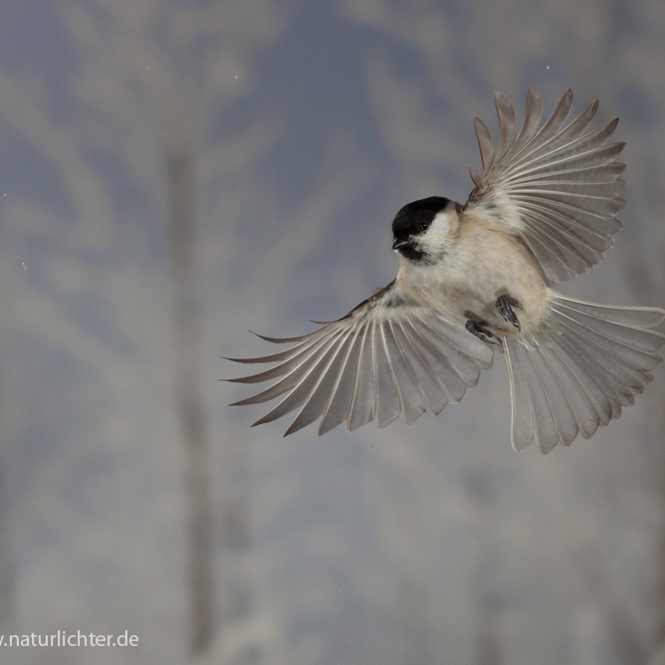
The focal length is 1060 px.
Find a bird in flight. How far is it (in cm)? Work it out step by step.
Location: (488, 298)
Edge pixels: (285, 435), (622, 187)
Span in the image = √((622 - 285)² + (435 - 187)²) = 418 px
Real span ≈ 15.0 cm
Depth = focal length × real span / span in the image = 1060 × 15.0 / 418 = 38.0 cm
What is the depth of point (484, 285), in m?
0.367
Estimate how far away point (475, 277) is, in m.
0.365
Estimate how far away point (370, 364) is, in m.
0.392
